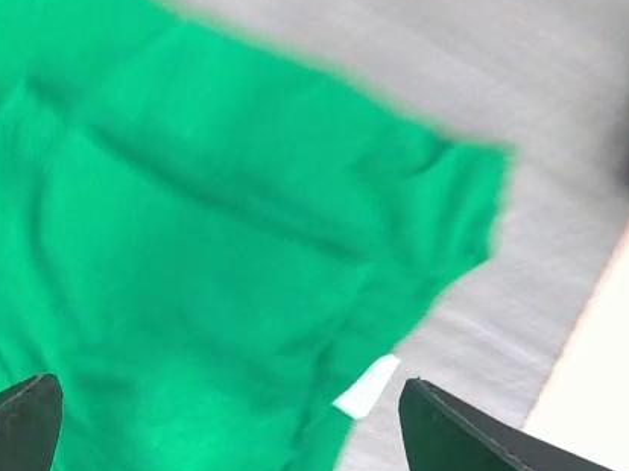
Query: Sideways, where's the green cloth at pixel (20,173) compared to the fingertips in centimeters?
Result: Left 8.6 centimetres.
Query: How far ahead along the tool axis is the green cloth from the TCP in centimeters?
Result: 11.7 centimetres.
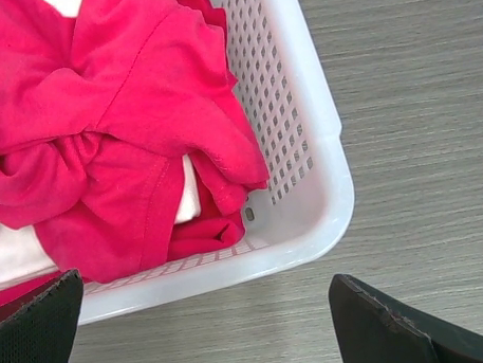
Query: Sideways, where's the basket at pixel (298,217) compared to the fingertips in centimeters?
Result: Right 5.1 centimetres.
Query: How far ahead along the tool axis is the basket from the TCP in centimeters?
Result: 8.1 centimetres.
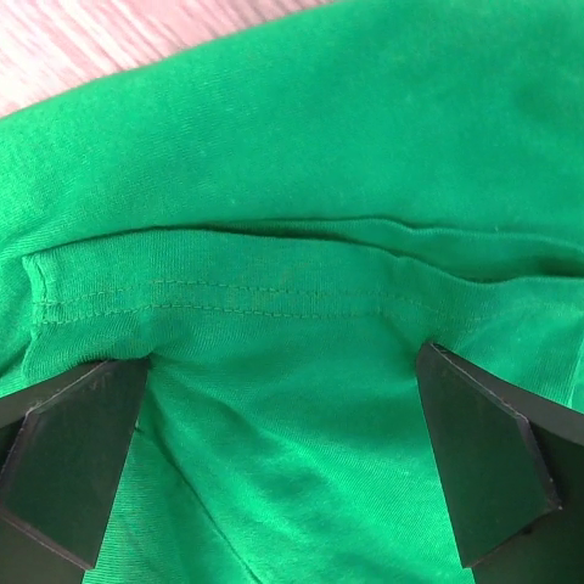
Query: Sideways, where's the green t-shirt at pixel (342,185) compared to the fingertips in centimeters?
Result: Right 1.8 centimetres.
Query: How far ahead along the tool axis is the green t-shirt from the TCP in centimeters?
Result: 2.6 centimetres.
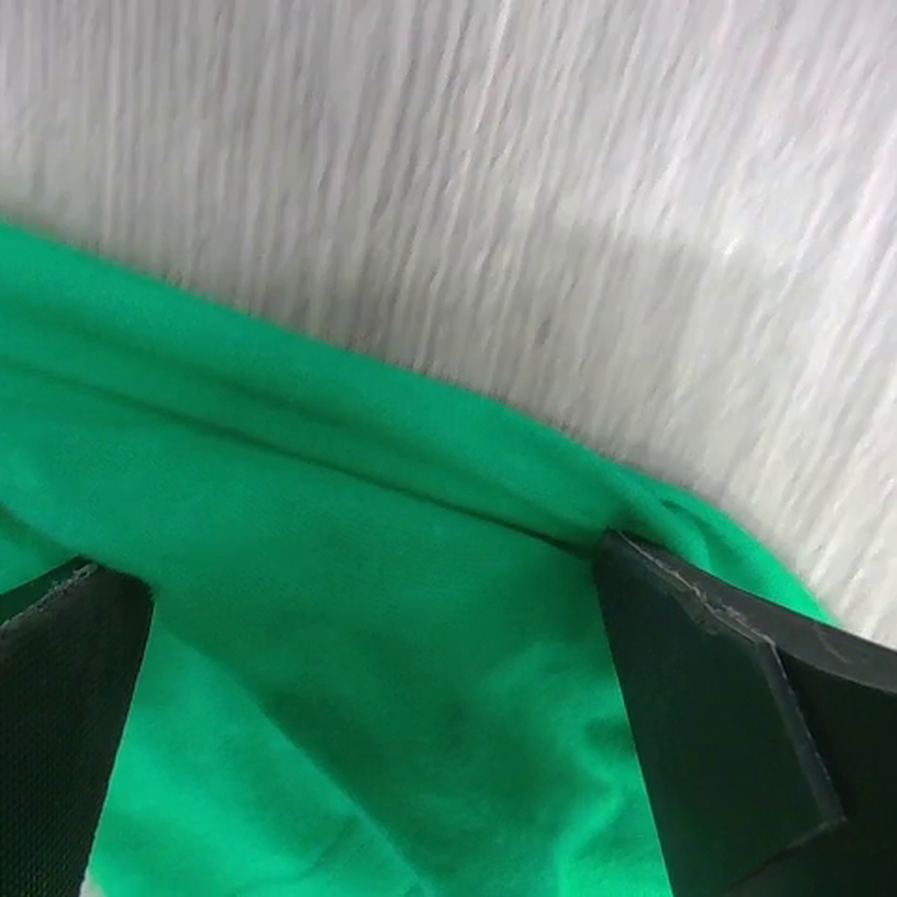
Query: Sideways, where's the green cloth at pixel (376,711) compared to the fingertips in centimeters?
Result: Left 0.2 centimetres.
